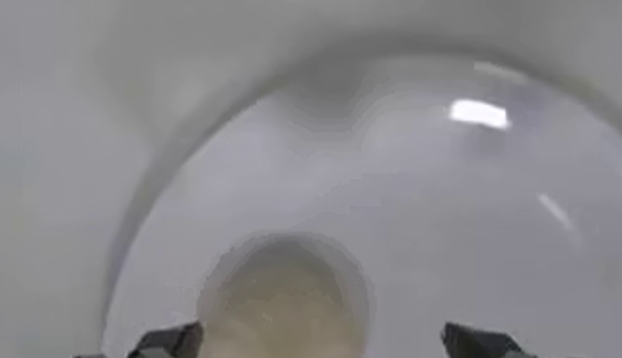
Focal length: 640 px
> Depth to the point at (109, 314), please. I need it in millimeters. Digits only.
312
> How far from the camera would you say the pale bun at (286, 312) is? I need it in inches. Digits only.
12.8
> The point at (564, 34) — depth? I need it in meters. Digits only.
0.357
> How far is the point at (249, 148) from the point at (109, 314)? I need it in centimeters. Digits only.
10.8
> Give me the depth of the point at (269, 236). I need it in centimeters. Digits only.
32.9
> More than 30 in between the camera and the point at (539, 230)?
no
